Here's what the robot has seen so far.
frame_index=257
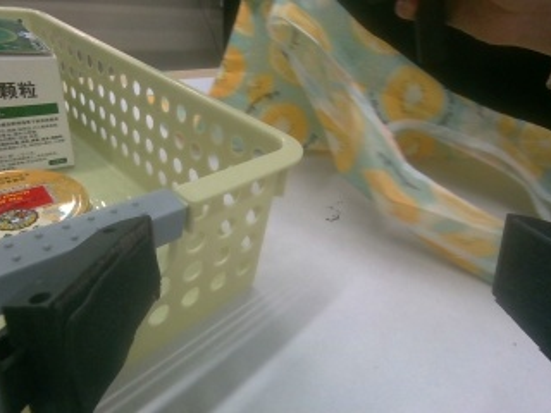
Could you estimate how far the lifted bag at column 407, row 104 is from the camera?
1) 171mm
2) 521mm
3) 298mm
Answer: 3
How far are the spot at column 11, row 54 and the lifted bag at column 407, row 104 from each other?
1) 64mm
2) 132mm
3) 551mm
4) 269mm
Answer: 4
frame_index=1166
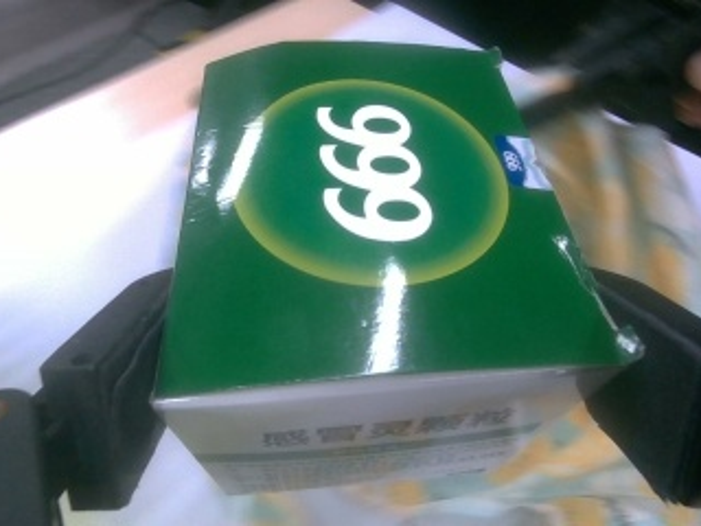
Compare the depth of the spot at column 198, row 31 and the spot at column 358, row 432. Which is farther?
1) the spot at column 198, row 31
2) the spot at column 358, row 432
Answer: 1
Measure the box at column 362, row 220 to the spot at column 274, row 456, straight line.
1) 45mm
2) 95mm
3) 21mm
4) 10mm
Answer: 1
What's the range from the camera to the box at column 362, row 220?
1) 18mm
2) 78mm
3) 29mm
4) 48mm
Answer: 2
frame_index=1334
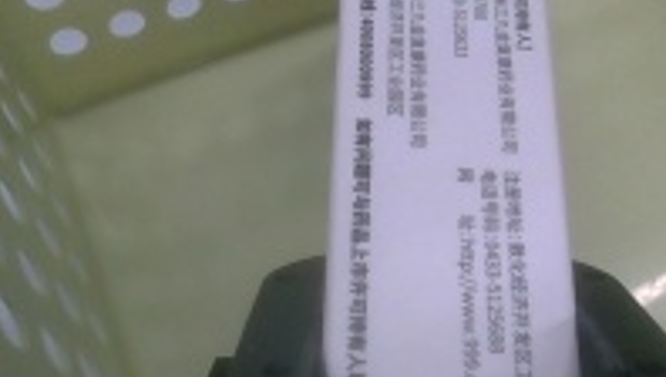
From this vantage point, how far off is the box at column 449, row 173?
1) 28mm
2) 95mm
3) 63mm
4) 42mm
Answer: 2
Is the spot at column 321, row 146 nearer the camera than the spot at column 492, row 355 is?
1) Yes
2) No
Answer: 2
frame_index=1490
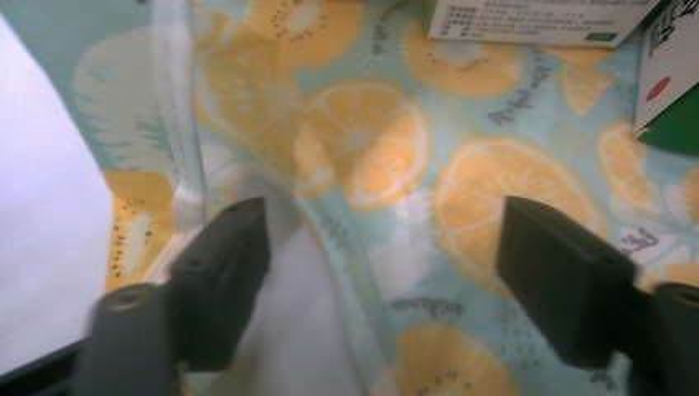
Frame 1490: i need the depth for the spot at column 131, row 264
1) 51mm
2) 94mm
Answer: 2
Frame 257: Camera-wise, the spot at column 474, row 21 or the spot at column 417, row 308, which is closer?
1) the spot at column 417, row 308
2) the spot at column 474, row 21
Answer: 1
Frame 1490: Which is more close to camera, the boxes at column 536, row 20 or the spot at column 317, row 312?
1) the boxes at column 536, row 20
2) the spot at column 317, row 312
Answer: 2
